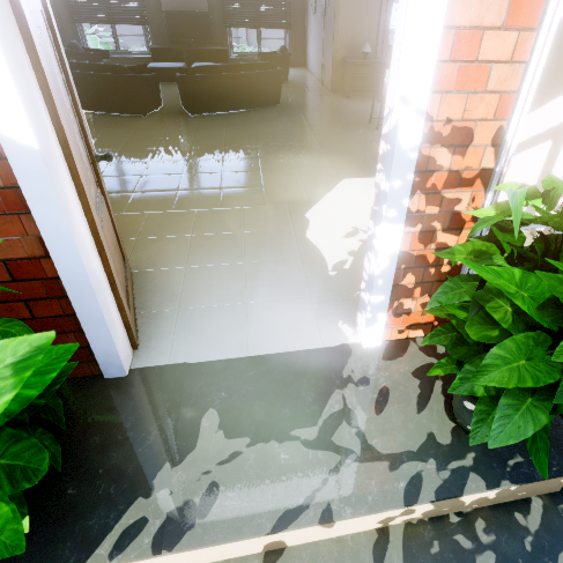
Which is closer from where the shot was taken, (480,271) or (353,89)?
(480,271)

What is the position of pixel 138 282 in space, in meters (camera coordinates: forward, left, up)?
(3.13, 1.14, 0.01)

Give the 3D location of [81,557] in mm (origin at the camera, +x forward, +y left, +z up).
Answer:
(1740, 813, -1129)

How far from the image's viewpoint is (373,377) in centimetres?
234

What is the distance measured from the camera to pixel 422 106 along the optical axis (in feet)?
5.04

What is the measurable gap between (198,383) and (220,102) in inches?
240

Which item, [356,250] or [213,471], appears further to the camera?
[356,250]

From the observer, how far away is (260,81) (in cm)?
700

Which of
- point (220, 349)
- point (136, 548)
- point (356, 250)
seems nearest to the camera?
point (136, 548)

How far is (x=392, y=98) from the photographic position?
1597 millimetres

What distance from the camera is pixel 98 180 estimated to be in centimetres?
262

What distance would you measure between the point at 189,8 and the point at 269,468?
42.0 feet

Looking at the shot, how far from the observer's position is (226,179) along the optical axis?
4.70 m

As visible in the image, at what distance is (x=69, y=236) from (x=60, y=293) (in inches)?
15.5

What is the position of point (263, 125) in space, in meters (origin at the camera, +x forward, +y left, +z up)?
(6.57, 0.32, 2.87)

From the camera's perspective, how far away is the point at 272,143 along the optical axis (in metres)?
5.78

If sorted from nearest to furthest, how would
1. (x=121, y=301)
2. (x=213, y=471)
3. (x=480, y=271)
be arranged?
(x=480, y=271)
(x=213, y=471)
(x=121, y=301)

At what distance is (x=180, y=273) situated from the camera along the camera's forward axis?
321 centimetres

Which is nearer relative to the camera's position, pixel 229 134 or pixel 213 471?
pixel 213 471

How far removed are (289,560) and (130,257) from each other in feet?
8.43

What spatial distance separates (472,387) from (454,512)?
923 mm

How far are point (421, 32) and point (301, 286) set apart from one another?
2019 mm

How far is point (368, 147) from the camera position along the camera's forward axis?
566 cm
